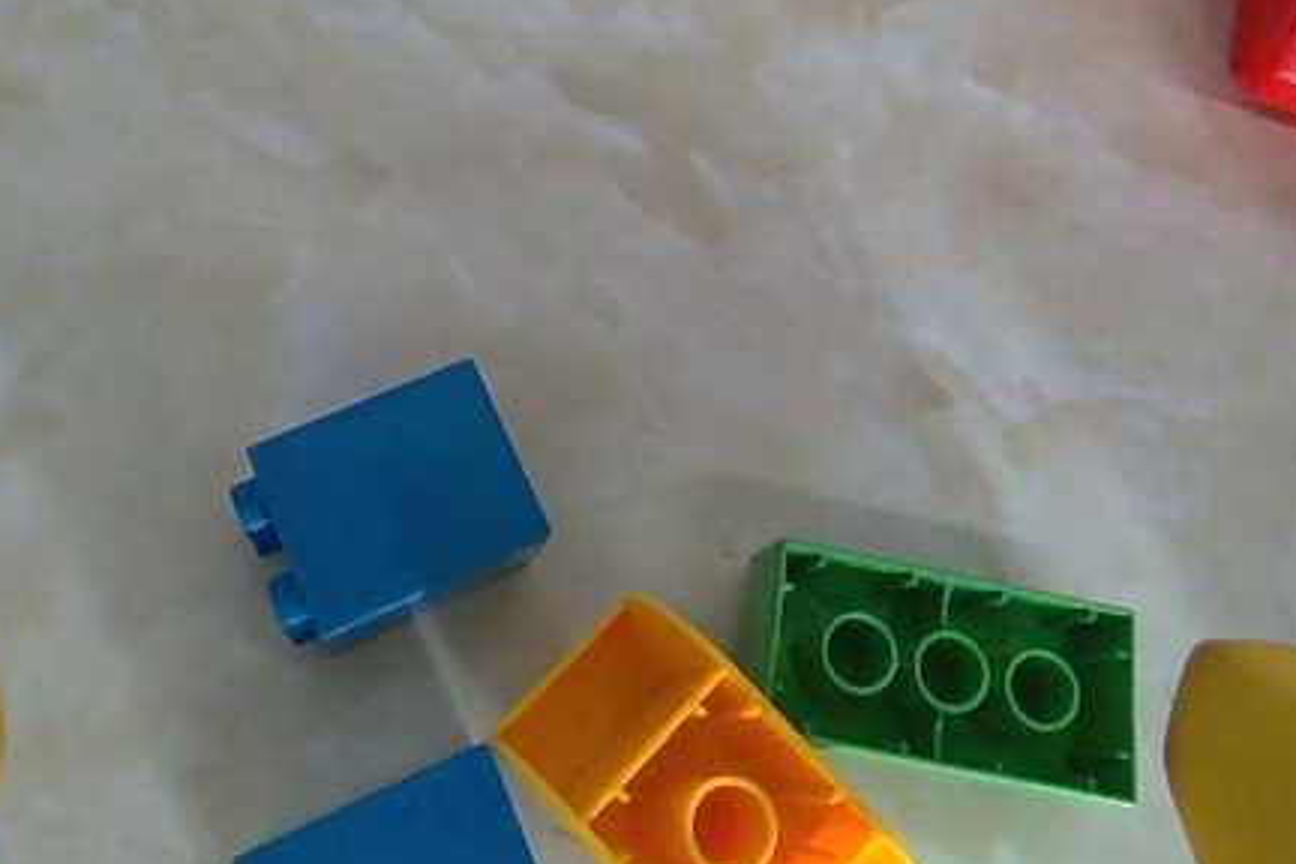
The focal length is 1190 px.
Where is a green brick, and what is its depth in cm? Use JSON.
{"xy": [898, 661], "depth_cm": 19.7}
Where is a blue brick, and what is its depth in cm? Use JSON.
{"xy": [397, 502], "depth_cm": 18.2}
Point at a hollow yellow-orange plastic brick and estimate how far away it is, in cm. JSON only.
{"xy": [649, 742], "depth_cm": 16.4}
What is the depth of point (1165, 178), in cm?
26.6
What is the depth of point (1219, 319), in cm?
25.3
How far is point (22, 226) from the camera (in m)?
0.224
